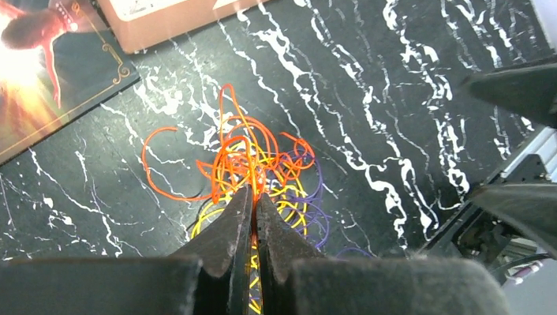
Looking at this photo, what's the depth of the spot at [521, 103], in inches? 9.3 inches
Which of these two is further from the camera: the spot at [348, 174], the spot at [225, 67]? the spot at [348, 174]
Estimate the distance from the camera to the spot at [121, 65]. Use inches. 11.5 inches
